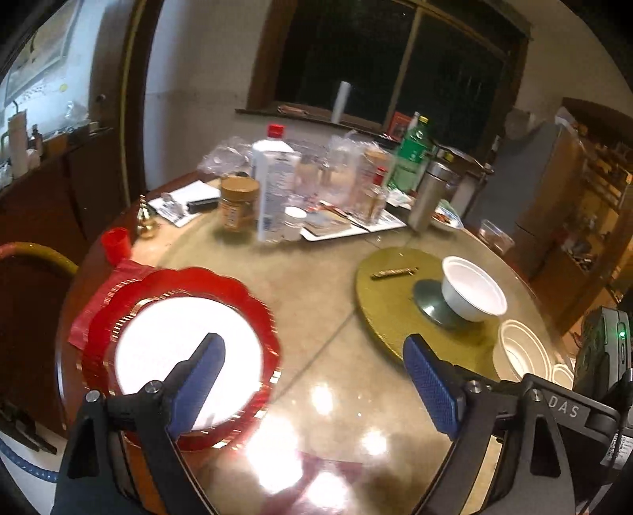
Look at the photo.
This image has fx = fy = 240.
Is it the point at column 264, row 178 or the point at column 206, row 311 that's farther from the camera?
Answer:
The point at column 264, row 178, I'd say.
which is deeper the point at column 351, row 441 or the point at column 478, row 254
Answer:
That would be the point at column 478, row 254.
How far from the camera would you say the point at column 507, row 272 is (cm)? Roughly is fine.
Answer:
Maybe 63 cm.
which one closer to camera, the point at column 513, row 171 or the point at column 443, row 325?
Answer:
The point at column 443, row 325, it seems.
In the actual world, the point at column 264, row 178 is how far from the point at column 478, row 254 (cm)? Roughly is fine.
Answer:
They're about 69 cm apart.
